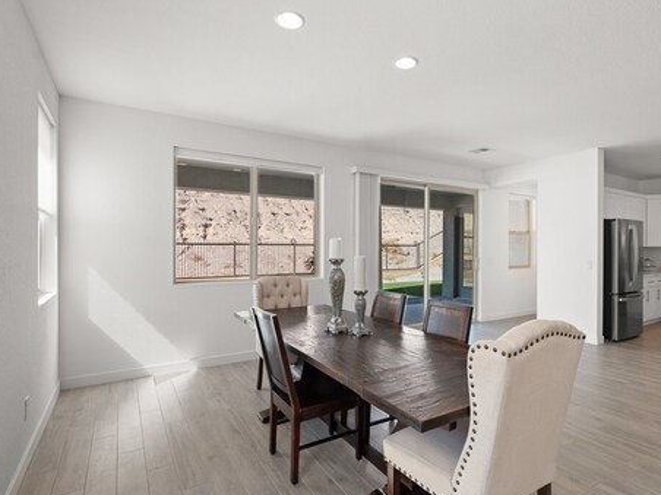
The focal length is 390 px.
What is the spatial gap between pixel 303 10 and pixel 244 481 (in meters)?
2.66

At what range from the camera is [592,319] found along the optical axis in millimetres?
4885

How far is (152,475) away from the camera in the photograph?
7.42 ft

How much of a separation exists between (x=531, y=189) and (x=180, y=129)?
595 cm

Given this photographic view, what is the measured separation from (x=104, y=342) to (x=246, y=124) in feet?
8.53

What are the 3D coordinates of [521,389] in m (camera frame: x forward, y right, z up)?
(1.20, 0.62, -0.46)

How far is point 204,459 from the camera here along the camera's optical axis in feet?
7.88

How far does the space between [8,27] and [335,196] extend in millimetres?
3422

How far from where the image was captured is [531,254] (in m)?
7.30

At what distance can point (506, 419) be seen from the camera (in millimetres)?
1205

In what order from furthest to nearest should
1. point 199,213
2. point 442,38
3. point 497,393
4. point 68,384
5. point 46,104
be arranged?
point 199,213
point 68,384
point 46,104
point 442,38
point 497,393

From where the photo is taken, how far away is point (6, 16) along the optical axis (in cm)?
205

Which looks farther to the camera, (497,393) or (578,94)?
(578,94)

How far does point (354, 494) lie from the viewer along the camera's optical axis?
6.64ft

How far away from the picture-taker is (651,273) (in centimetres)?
642

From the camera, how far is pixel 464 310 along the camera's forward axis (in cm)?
244

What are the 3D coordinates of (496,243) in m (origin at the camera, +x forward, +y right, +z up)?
(6.71, 2.99, 0.08)

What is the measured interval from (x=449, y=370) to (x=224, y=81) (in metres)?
2.77

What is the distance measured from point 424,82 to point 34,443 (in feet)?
12.3

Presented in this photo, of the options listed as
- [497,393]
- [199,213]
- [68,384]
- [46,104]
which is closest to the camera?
[497,393]

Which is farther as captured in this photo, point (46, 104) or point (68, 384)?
point (68, 384)

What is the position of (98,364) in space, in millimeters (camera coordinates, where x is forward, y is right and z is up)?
(3753, -2146, -1094)

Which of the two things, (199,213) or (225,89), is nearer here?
(225,89)
